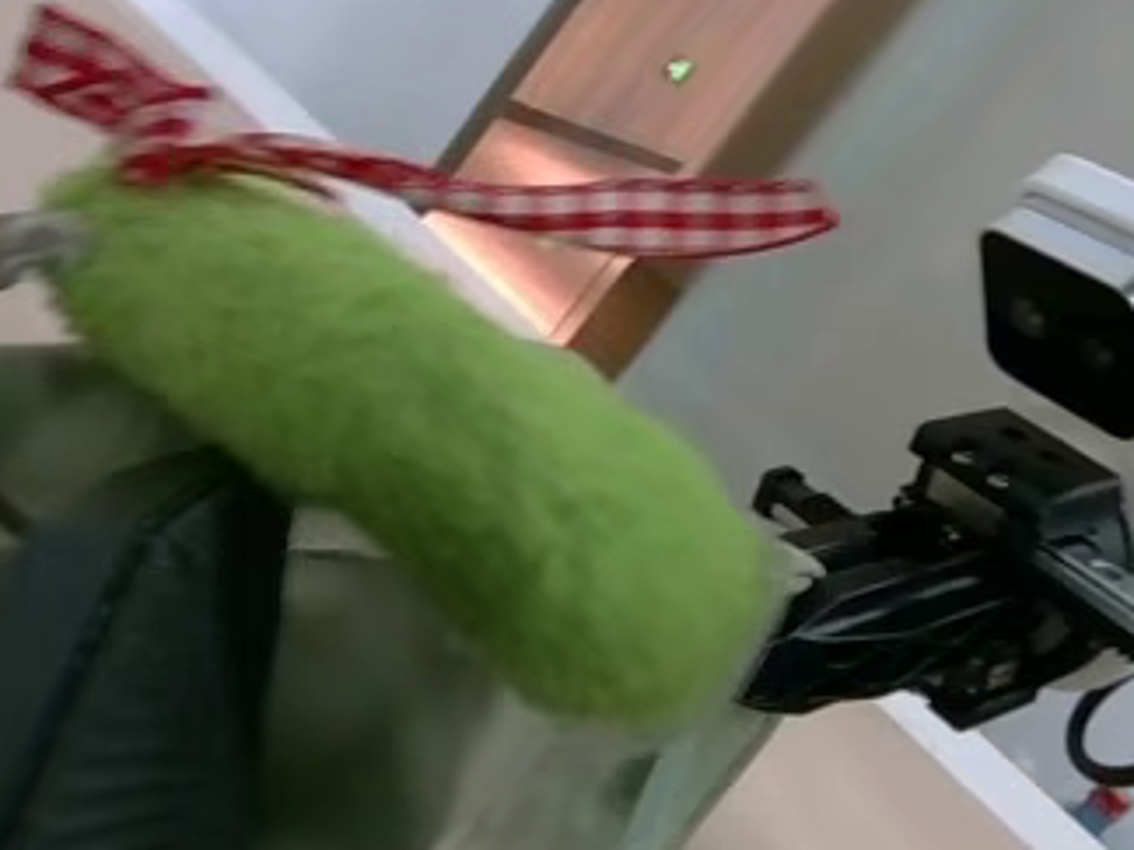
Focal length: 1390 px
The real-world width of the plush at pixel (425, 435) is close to 1.6 centimeters.
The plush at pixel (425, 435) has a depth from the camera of 8.2 centimeters.
